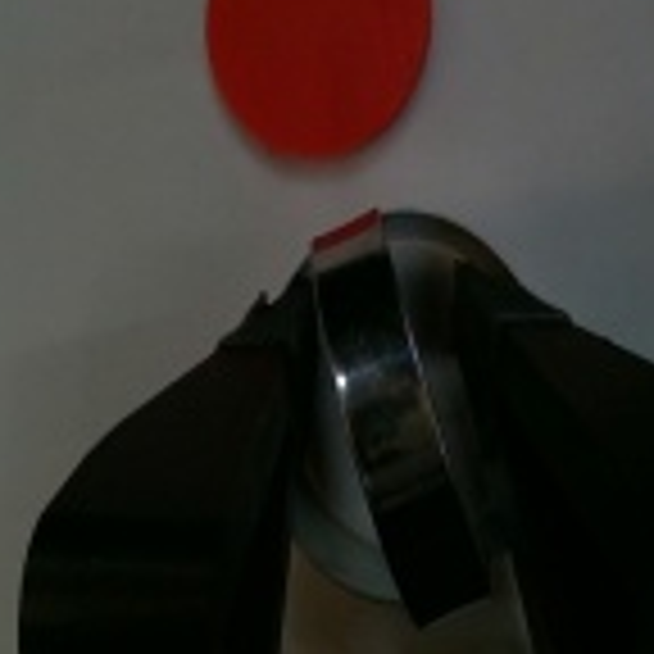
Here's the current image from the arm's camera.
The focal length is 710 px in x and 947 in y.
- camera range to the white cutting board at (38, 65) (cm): 16.1
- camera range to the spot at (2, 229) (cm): 16.1
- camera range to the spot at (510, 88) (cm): 14.6
